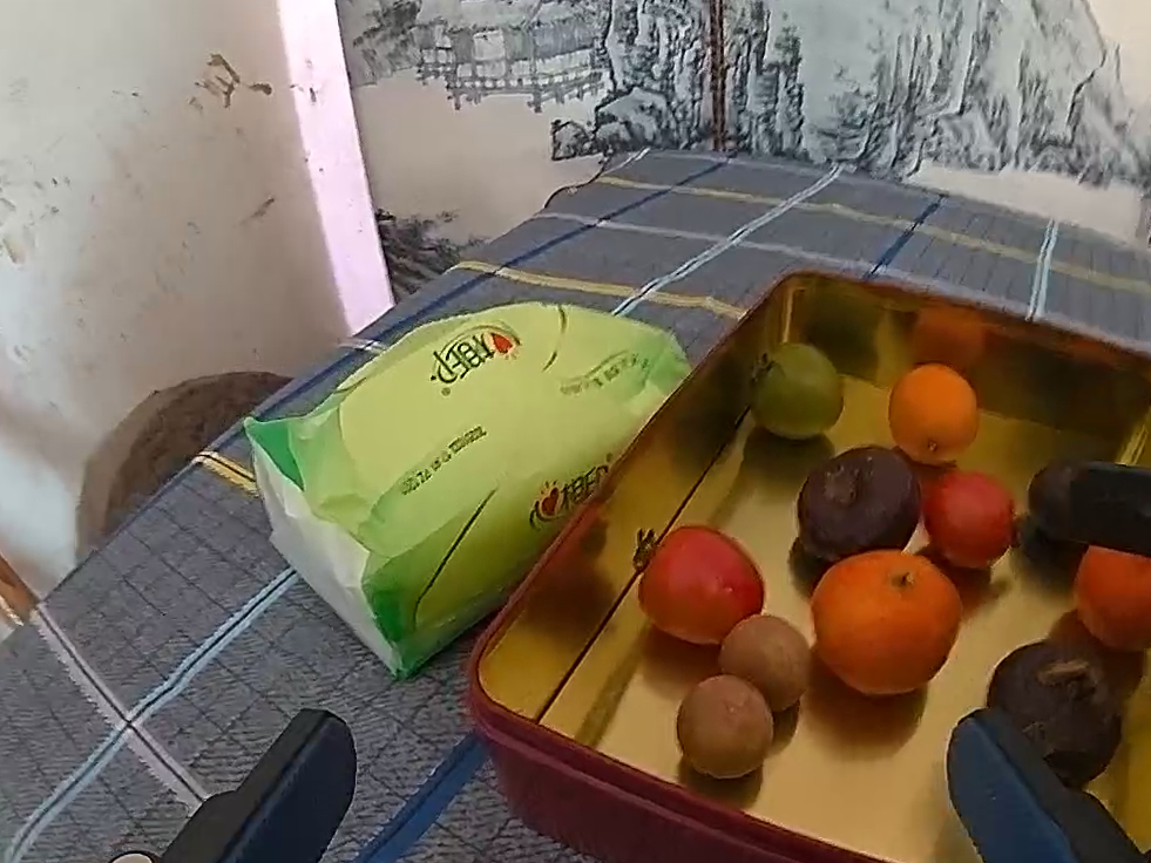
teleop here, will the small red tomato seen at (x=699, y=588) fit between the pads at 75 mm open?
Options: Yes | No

Yes

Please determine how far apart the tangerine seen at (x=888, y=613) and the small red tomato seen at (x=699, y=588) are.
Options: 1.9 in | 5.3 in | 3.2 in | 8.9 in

1.9 in

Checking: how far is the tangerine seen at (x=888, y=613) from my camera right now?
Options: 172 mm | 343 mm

172 mm

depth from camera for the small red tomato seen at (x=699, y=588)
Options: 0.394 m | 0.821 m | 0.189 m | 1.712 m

0.189 m

